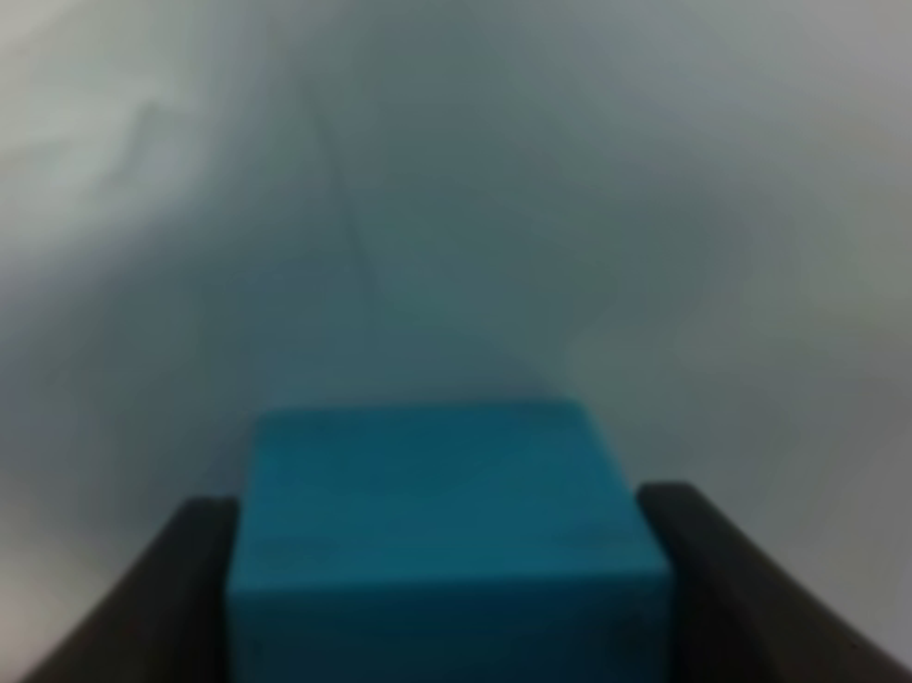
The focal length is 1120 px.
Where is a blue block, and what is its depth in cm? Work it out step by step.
Location: (435, 558)
Endpoints: (235, 554), (661, 554)
Span in pixels = 661 - 235 = 426 px
Physical span: about 4.1 cm
Distance = focal length * physical span / span in pixels = 1120 * 4.1 / 426 = 10.8 cm
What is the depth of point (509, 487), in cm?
11.8
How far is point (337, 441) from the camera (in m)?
0.127
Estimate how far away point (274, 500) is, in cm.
11.6
